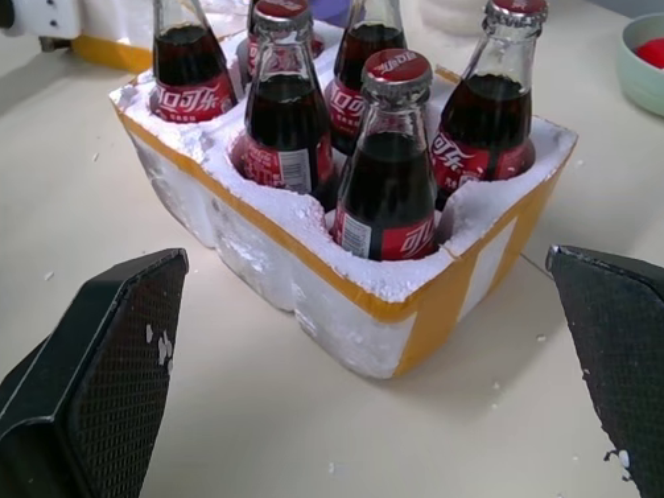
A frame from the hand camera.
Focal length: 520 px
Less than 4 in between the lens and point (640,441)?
Yes
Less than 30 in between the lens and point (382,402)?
Yes
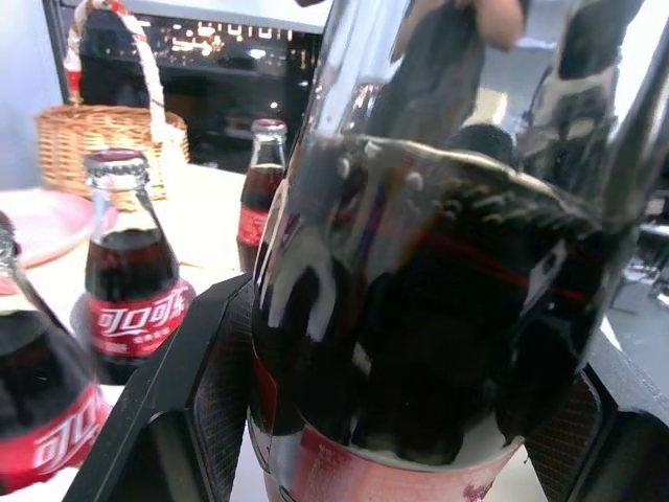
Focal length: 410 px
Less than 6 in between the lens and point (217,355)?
Yes
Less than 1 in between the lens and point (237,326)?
No
